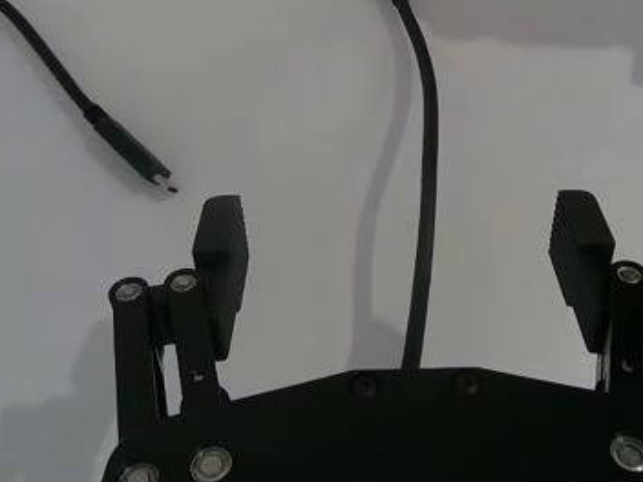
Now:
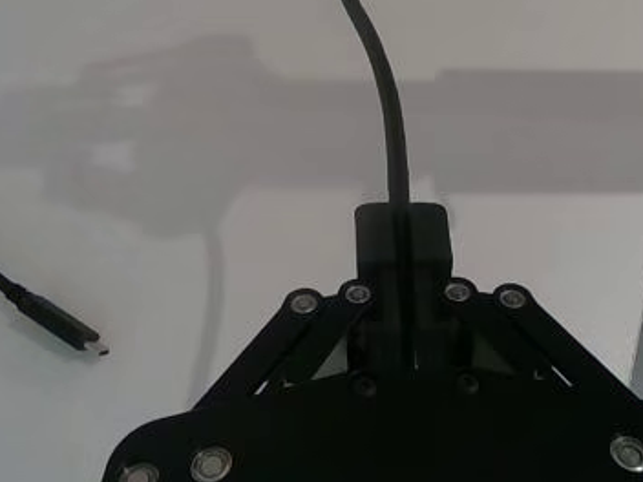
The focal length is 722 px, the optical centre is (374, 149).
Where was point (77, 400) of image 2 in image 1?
[146, 226]
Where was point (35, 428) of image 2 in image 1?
[102, 246]
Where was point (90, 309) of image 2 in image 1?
[166, 140]
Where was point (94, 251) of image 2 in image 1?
[174, 85]
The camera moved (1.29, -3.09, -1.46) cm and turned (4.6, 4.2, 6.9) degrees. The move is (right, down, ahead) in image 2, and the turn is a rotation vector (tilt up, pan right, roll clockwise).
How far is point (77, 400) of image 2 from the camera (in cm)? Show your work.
Same point in image 1: (146, 226)
Lens distortion: small
Without the rotation = (146, 226) rotated by (-4.6, -4.2, -6.9) degrees = (98, 319)
Disparity in y = 319 - 400 = -81 px
Pixels from centre = 319 - 149 = 170 px
Depth = (focal length * move down - pixels from centre * move ahead) / disparity = (722 * (-3.09) - 170 * (-1.46)) / (-81) = (-2230.98 - (-248.2)) / (-81) = -1982.78 / (-81) = 24.5 cm
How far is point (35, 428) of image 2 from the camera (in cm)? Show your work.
Same point in image 1: (102, 246)
Lens distortion: small
Without the rotation = (102, 246) rotated by (-4.6, -4.2, -6.9) degrees = (53, 347)
Disparity in y = 347 - 428 = -81 px
Pixels from centre = 347 - 149 = 198 px
Depth = (focal length * move down - pixels from centre * move ahead) / disparity = (722 * (-3.09) - 198 * (-1.46)) / (-81) = (-2230.98 - (-289.08)) / (-81) = -1941.9 / (-81) = 24.0 cm
